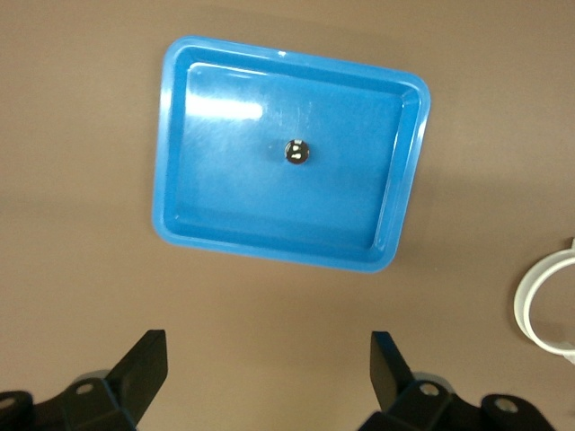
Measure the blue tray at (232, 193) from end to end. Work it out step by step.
Real span ~ 33.3 cm
Edges: (158, 136), (412, 176)
Span in pixels = sqrt((412 - 158)**2 + (176 - 136)**2) = 257 px
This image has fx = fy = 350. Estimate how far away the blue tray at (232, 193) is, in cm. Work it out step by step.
Depth = focal length * real span / span in pixels = 350 * 33.3 / 257 = 45.4 cm
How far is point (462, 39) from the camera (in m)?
0.445
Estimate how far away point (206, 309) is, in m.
0.525
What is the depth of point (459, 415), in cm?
10.0
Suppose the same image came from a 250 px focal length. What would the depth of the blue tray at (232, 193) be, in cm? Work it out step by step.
Depth = focal length * real span / span in pixels = 250 * 33.3 / 257 = 32.4 cm
